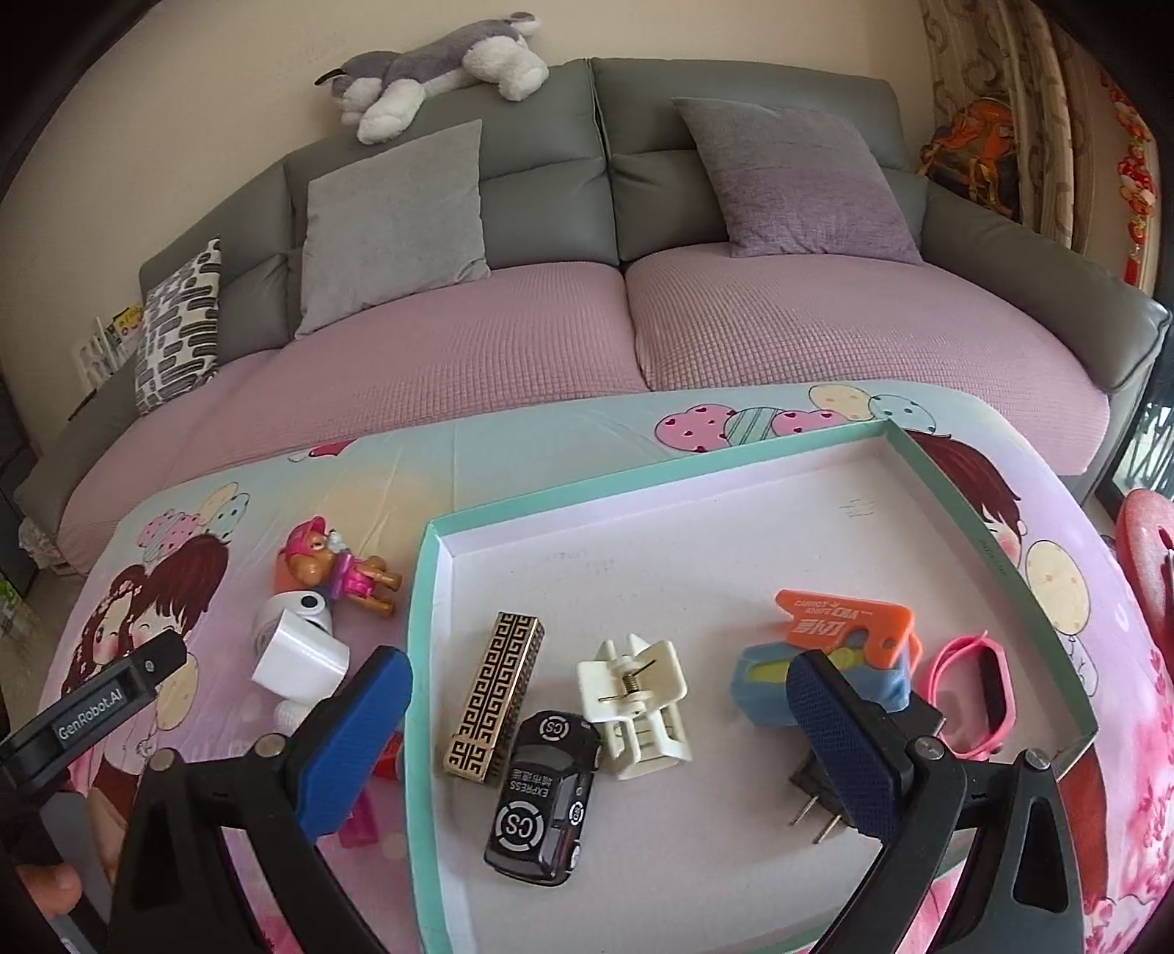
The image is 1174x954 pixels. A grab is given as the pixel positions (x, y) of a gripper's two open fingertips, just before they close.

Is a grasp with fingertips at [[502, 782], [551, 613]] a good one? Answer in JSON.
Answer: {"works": false, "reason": "finger_hits_object"}

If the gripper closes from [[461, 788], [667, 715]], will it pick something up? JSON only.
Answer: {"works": false, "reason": "finger_hits_object"}

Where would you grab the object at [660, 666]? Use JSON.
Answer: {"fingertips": [[574, 671], [669, 808]]}

